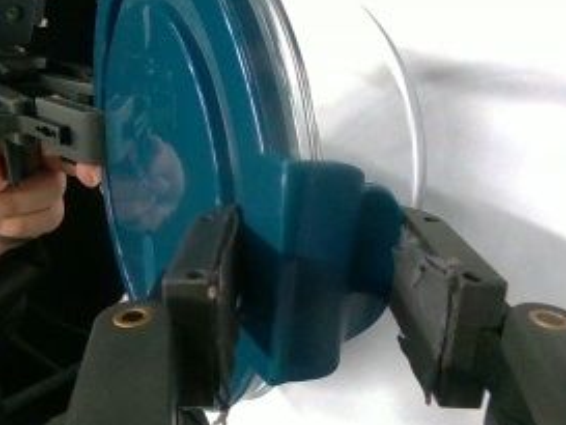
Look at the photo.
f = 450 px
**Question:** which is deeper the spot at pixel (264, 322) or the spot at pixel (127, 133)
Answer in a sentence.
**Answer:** The spot at pixel (127, 133), it's more distant.

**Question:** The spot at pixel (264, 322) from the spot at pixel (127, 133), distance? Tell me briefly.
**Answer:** ~12 centimeters

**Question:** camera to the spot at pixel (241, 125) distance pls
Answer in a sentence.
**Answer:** It's about 9 centimeters away.

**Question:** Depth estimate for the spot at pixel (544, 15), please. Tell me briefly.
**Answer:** Depth: 17 centimeters.

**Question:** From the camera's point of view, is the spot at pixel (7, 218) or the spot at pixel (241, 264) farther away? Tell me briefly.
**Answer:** The spot at pixel (7, 218), by depth.

